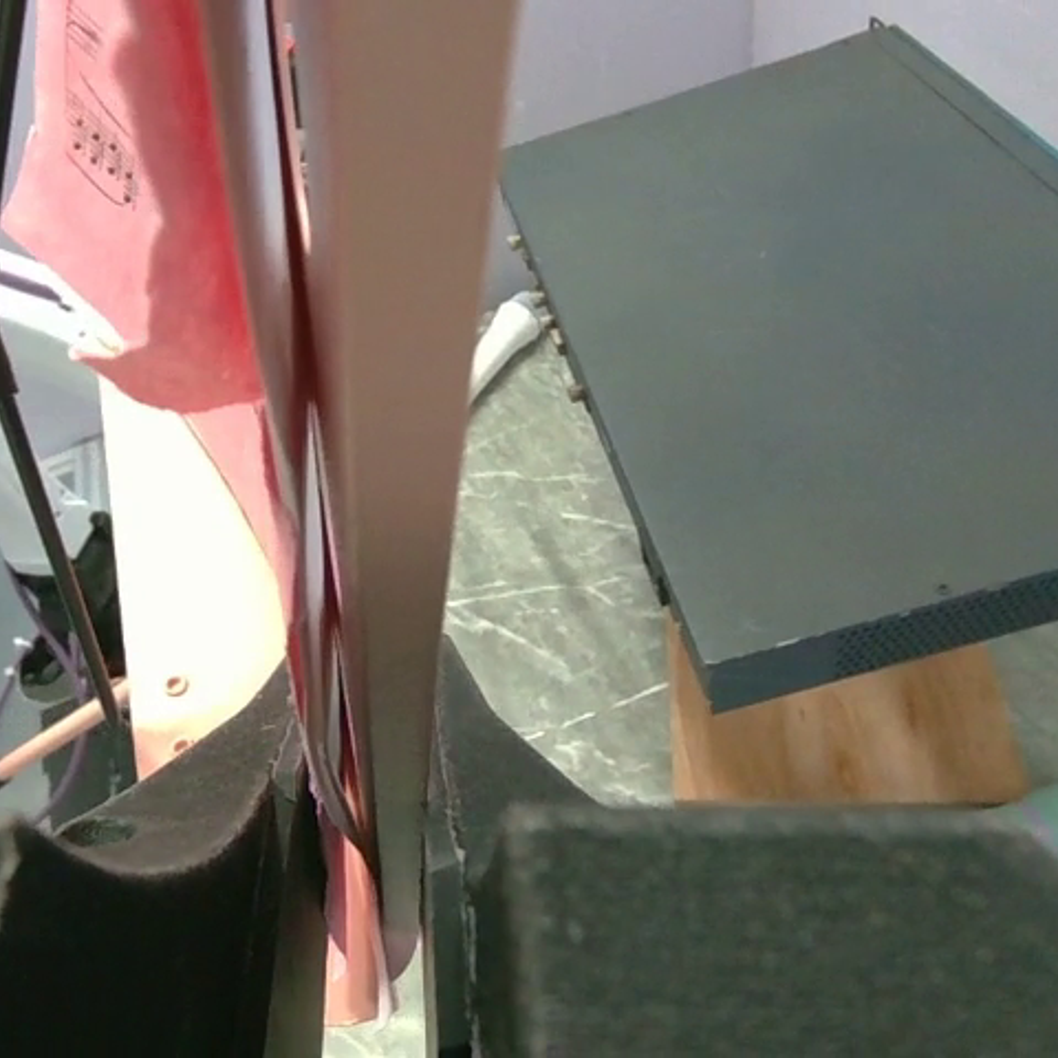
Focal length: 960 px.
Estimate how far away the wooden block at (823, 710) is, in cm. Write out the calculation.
Real size ≈ 22.0 cm
Edge pixels: (673, 707), (1006, 714)
Apparent size = √((1006 - 673)² + (714 - 707)²) = 333 px
Depth = focal length · real size / apparent size = 960 · 22.0 / 333 = 63.4 cm
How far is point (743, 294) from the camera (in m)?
0.519
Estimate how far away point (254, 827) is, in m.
0.071
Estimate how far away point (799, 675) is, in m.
0.401
